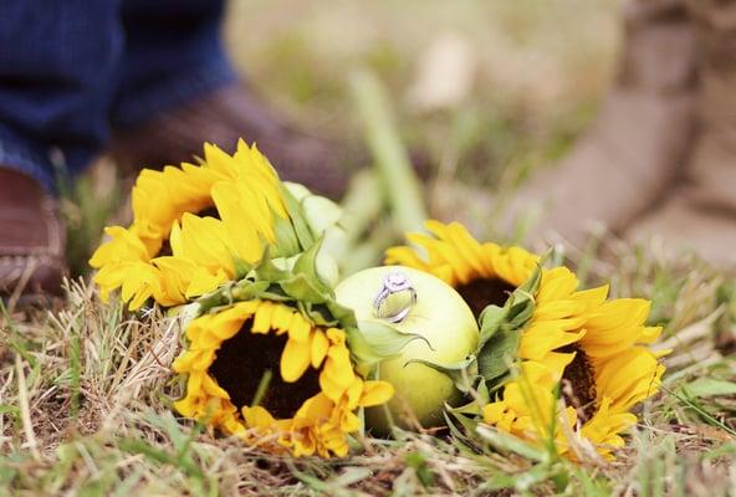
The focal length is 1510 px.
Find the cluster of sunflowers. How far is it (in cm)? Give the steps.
Pixel: (348, 341)
Opposite edges: (95, 256), (652, 390)
Apparent size = sqrt((652 - 95)^2 + (390 - 256)^2) = 573 px
True size: about 28.0 cm
Depth = focal length * true size / apparent size = 1510 * 28.0 / 573 = 73.8 cm
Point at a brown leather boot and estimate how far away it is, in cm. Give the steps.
Pixel: (225, 132)
Opposite edges: (118, 134), (352, 162)
Apparent size = sqrt((352 - 118)^2 + (162 - 134)^2) = 236 px
True size: about 20.4 cm
Depth = focal length * true size / apparent size = 1510 * 20.4 / 236 = 130.5 cm
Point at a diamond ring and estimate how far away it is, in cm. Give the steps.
Pixel: (391, 290)
Opposite edges: (388, 321), (400, 271)
Apparent size = sqrt((400 - 388)^2 + (321 - 271)^2) = 51 px
True size: about 2.5 cm
Depth = focal length * true size / apparent size = 1510 * 2.5 / 51 = 74.0 cm
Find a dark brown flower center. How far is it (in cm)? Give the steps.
Pixel: (253, 369)
Opposite edges: (220, 347), (303, 400)
Apparent size = sqrt((303 - 220)^2 + (400 - 347)^2) = 98 px
True size: about 4.7 cm
Depth = focal length * true size / apparent size = 1510 * 4.7 / 98 = 72.4 cm
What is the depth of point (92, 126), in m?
1.122
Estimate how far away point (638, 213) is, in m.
1.234
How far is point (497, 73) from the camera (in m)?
1.622
